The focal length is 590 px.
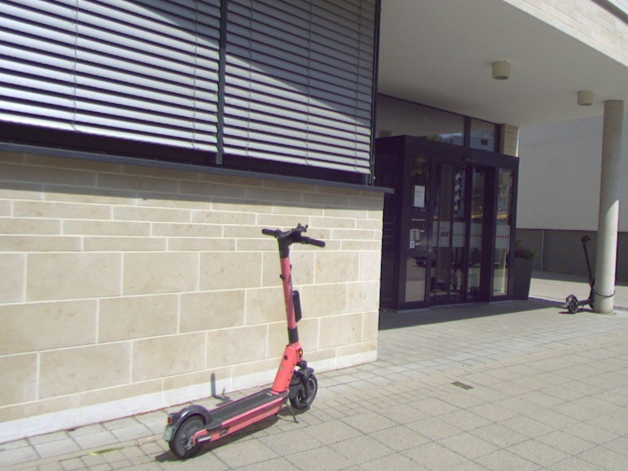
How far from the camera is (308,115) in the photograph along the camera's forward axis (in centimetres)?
479

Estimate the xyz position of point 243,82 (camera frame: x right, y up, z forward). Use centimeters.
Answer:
(-50, 107, 434)

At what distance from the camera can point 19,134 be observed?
3.48m

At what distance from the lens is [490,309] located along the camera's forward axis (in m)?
8.75

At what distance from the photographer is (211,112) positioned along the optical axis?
4135mm

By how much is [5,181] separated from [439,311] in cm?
620

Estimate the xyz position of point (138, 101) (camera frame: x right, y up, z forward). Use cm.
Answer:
(-108, 81, 385)

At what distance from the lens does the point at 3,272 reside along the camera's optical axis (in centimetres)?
335

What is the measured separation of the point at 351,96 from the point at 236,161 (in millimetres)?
1309

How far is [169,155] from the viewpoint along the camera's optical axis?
159 inches

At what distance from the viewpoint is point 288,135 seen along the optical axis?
4625 millimetres

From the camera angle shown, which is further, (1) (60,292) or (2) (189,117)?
(2) (189,117)

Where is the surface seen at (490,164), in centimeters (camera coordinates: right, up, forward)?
(300, 117, 964)

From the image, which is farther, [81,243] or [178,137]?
[178,137]

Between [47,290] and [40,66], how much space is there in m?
1.20

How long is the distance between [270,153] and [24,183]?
1.69m

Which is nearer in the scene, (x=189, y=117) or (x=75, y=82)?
(x=75, y=82)

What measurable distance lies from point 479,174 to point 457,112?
5.62 feet

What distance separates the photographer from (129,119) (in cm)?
378

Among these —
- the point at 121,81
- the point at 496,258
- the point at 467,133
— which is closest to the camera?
the point at 121,81

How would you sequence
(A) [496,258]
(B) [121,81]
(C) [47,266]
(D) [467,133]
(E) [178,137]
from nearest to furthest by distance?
1. (C) [47,266]
2. (B) [121,81]
3. (E) [178,137]
4. (A) [496,258]
5. (D) [467,133]

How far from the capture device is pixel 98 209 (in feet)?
12.1

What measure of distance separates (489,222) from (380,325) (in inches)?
141
